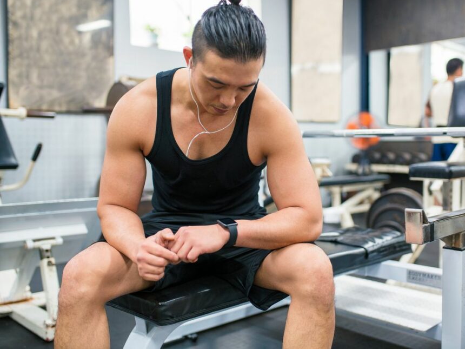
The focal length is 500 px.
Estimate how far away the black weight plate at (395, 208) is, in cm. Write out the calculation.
Endpoints: (369, 208), (422, 207)
Actual span: about 35.2 cm
Span in the image = sqrt((422 - 369)^2 + (208 - 207)^2) = 53 px
Depth = focal length * actual span / span in the image = 500 * 35.2 / 53 = 332.1 cm
